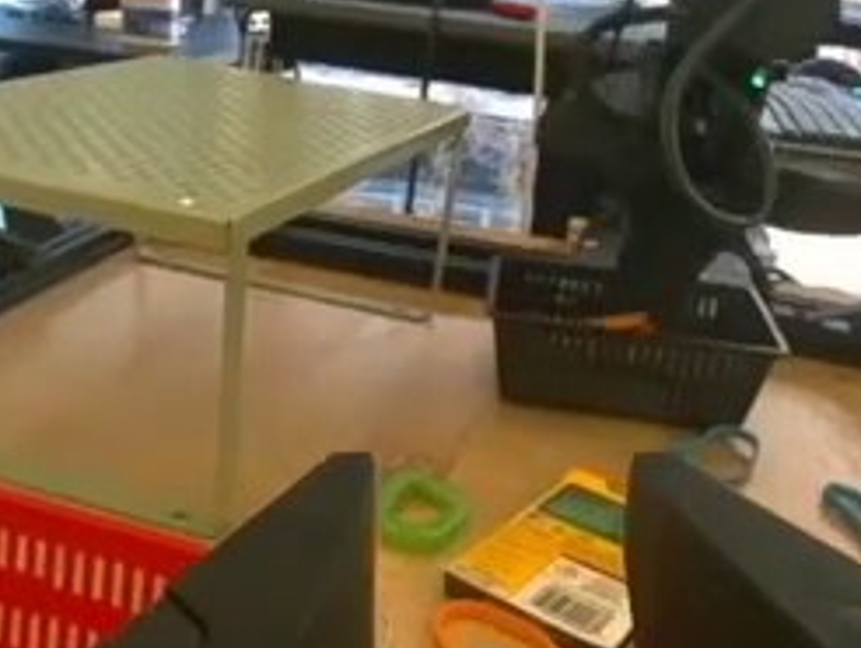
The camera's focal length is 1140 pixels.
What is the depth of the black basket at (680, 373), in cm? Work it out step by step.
True size ≈ 14.0 cm
Opposite edges: (494, 325), (772, 366)
Size in pixels = sqrt((772 - 494)^2 + (366 - 325)^2) = 281 px
Distance = focal length * true size / size in pixels = 1140 * 14.0 / 281 = 56.8 cm
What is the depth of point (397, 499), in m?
0.50
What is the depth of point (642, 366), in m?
0.58
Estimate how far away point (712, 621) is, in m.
0.08
